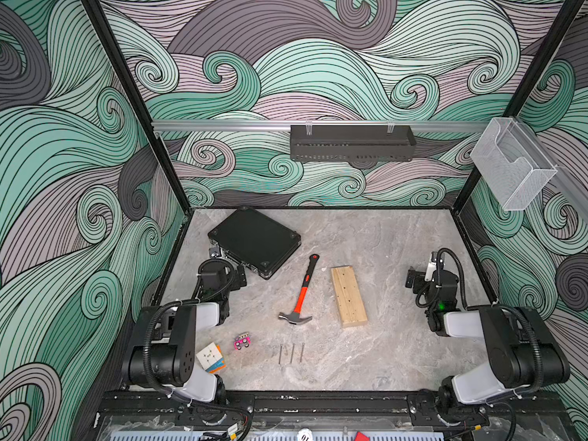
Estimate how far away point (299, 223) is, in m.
1.192
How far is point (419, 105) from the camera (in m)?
0.931
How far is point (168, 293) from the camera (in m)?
0.974
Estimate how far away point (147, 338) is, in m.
0.429
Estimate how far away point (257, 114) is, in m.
0.957
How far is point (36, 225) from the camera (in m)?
0.591
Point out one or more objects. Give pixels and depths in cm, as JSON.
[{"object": "black hard case", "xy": [248, 235], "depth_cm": 105.9}]
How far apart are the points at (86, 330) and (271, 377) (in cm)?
49.5
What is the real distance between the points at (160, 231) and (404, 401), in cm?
98.5
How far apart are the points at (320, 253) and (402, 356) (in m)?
0.440
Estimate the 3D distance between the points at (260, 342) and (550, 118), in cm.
105.5
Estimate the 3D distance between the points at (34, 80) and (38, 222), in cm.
29.1
